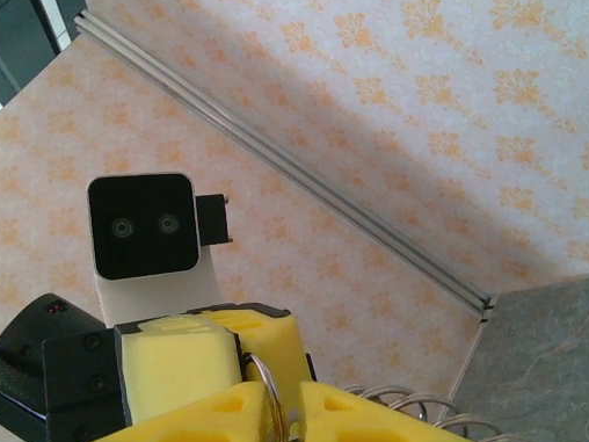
### Of the surface at (509, 0) and the surface at (293, 217), is the latter farther from the camera?
Yes

### The surface at (131, 191) — depth in mm?
The depth of the surface at (131, 191) is 183 mm.

### Order the surface at (264, 417) and the surface at (268, 276) by distance to the camera: which is closest?
From the camera's viewpoint, the closer of the surface at (264, 417) and the surface at (268, 276) is the surface at (264, 417).

### distance camera the surface at (194, 360)
Give it in mm.
The camera's distance to the surface at (194, 360) comes out to 105 mm.

### distance camera the surface at (233, 383)
Give it in mm.
Judging by eye, the surface at (233, 383) is 101 mm from the camera.

### So how far is the surface at (233, 383) from the surface at (194, 360) in mm?
The vector from the surface at (233, 383) to the surface at (194, 360) has a length of 11 mm.

